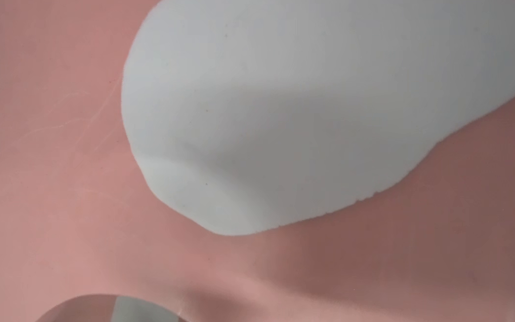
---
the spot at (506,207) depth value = 111 mm
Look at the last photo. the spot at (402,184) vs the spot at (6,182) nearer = the spot at (402,184)
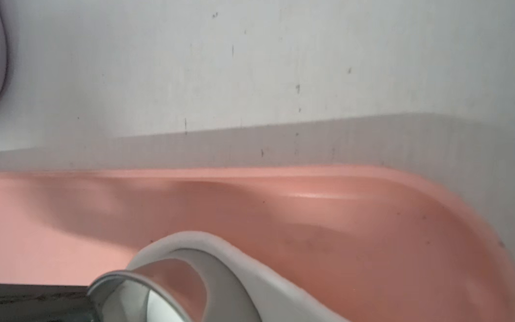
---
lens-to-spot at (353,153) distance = 110 mm
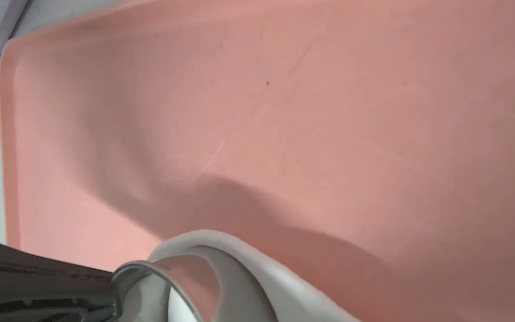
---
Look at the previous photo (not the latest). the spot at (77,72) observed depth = 166 mm
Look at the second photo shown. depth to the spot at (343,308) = 114 mm
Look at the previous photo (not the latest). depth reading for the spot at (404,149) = 104 mm
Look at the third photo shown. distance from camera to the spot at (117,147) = 165 mm
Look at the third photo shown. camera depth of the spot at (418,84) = 93 mm
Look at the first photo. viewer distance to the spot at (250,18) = 115 mm
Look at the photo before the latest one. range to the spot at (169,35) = 139 mm
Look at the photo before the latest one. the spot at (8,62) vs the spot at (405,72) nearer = the spot at (405,72)
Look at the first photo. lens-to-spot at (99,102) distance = 129 mm
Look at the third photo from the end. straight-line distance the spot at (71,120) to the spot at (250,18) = 84 mm
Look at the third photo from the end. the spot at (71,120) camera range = 132 mm
